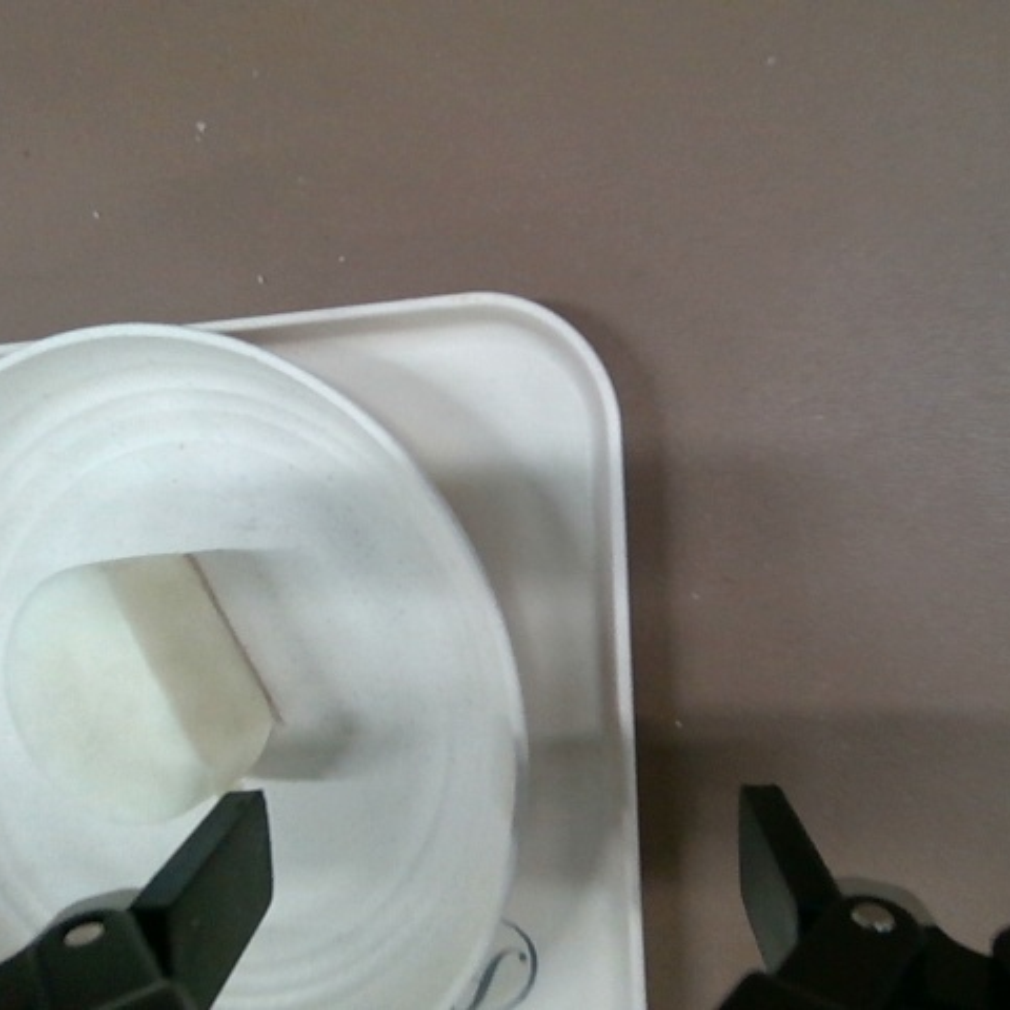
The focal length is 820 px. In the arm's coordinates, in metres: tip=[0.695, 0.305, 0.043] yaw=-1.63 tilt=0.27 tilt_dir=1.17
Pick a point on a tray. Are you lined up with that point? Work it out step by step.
Tray: at (485, 384)
Going straight down, the gripper lands at: (553, 745)
Offset right in the picture: about -0.015 m
Offset up in the picture: about 0.089 m
Picture right, in the arm's axes = (cos(yaw), sin(yaw)) = (cos(-1.63), sin(-1.63)) = (-0.059, -0.998)
Picture up, in the arm's axes = (-sin(yaw), cos(yaw)) = (0.998, -0.059)
Move = offset right * picture right + offset up * picture up = -0.015 * (-0.059, -0.998) + 0.089 * (0.998, -0.059) = (0.090, 0.010) m
Goal = tip + move = (0.695, 0.305) + (0.090, 0.010) = (0.785, 0.315) m
Distance to move = sqrt(0.090^2 + 0.010^2) = 0.091 m
Lined up (within 0.02 m)? 0.091 >= 0.02, so no
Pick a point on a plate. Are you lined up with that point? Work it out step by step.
Plate: at (106, 442)
Going straight down, the gripper lands at: (553, 745)
Offset right in the picture: about -0.128 m
Offset up in the picture: about 0.078 m
Picture right, in the arm's axes = (cos(yaw), sin(yaw)) = (cos(-1.63), sin(-1.63)) = (-0.059, -0.998)
Picture up, in the arm's axes = (-sin(yaw), cos(yaw)) = (0.998, -0.059)
Move = offset right * picture right + offset up * picture up = -0.128 * (-0.059, -0.998) + 0.078 * (0.998, -0.059) = (0.085, 0.123) m
Goal = tip + move = (0.695, 0.305) + (0.085, 0.123) = (0.780, 0.428) m
Distance to move = sqrt(0.085^2 + 0.123^2) = 0.150 m
Lined up (within 0.02 m)? 0.150 >= 0.02, so no
